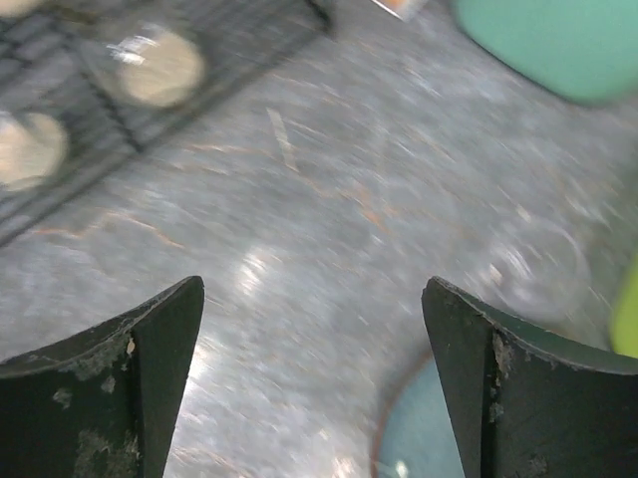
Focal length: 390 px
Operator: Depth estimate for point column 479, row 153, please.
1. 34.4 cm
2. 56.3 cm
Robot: 1.
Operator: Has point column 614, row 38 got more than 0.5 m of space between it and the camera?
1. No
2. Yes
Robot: 1.
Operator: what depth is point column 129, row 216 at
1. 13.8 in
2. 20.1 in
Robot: 1.
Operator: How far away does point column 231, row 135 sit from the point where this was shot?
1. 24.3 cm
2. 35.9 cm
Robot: 2.
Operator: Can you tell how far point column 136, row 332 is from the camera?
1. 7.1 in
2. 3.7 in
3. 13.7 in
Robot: 2.
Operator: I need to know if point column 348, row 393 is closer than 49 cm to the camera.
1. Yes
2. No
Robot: 1.
